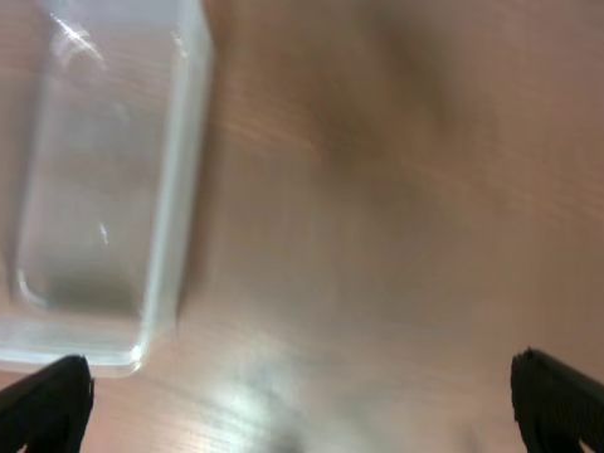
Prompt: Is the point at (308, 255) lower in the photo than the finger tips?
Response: no

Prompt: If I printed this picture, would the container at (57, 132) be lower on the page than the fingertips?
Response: no

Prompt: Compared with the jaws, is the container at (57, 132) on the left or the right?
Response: left

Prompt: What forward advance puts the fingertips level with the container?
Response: ~0.333 metres

